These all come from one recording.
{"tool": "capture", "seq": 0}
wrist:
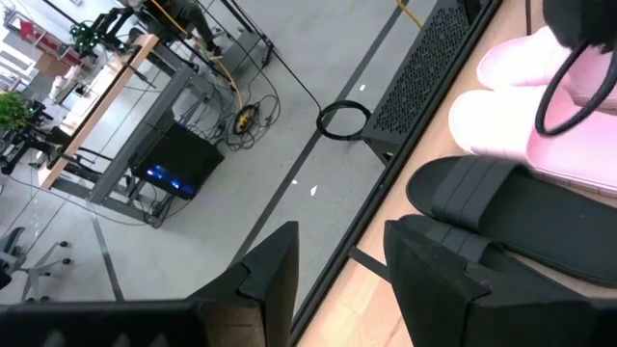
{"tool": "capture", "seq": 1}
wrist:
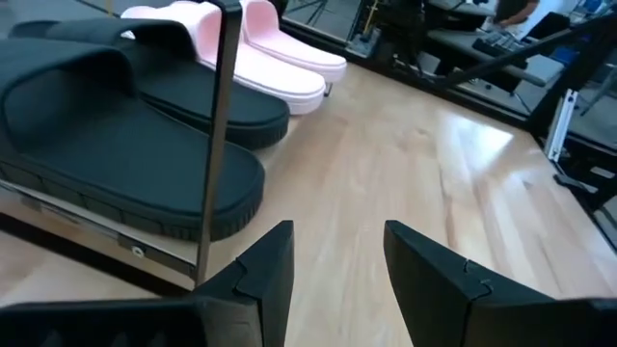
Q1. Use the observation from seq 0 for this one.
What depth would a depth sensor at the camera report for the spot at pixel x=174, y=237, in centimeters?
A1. approx. 247 centimetres

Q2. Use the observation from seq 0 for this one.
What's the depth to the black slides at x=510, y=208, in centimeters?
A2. approx. 34 centimetres

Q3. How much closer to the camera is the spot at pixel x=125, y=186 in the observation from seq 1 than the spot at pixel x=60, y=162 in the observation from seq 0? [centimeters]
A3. 190 centimetres

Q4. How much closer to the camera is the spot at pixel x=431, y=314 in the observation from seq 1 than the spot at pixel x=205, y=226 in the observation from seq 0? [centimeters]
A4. 223 centimetres

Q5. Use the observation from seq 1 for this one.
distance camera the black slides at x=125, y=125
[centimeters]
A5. approx. 20 centimetres

